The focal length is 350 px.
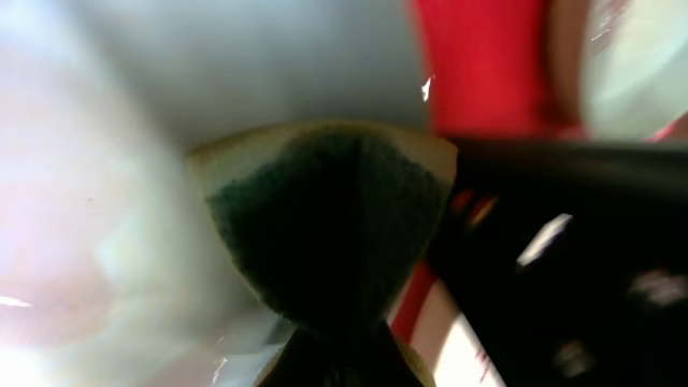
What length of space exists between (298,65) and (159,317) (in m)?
0.074

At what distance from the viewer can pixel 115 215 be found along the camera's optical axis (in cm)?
7.6

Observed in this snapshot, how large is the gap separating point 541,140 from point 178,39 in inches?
3.27

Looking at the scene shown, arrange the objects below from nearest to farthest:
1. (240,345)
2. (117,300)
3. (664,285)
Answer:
(664,285), (117,300), (240,345)

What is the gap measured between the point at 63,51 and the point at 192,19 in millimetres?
23

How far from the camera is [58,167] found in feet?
0.222

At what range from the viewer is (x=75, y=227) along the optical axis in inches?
2.88

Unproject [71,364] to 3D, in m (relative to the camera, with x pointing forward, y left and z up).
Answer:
(0.083, 0.066, -0.041)

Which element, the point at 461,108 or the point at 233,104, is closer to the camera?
the point at 233,104

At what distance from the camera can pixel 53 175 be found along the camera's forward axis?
68 mm

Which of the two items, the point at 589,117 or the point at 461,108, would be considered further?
the point at 589,117

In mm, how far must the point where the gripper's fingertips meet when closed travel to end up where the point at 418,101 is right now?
69

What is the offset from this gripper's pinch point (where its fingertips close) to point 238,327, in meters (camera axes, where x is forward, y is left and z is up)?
(0.011, 0.032, -0.007)

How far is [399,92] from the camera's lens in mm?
103

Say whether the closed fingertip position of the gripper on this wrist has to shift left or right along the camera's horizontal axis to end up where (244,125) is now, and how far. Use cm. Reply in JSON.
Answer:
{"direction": "left", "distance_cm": 2.2}

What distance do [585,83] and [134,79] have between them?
0.173 m

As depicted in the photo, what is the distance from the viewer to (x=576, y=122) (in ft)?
0.541

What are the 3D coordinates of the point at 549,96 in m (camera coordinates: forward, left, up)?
(0.146, -0.087, 0.042)

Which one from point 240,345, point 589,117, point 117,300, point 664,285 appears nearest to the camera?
point 664,285

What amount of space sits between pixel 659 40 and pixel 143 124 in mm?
228

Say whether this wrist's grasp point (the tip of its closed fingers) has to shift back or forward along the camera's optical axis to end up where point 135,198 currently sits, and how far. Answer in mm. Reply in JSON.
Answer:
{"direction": "back", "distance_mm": 19}

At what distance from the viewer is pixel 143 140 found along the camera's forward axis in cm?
7.2

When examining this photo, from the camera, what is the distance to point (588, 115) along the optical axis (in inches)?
6.53

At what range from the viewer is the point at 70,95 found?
64 mm

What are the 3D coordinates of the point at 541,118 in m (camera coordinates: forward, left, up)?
(0.149, -0.084, 0.033)

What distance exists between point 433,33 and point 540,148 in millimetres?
49

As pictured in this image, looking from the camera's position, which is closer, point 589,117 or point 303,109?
point 303,109
